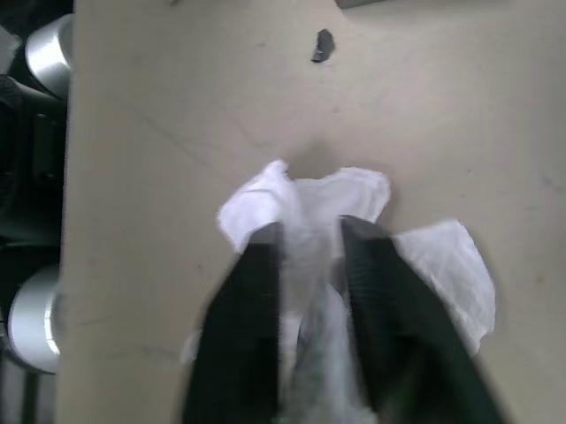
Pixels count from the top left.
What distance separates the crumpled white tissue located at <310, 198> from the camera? Seen from the camera, the crumpled white tissue located at <310, 198> lies at a depth of 0.108 meters.
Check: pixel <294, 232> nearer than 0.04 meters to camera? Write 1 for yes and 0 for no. 0
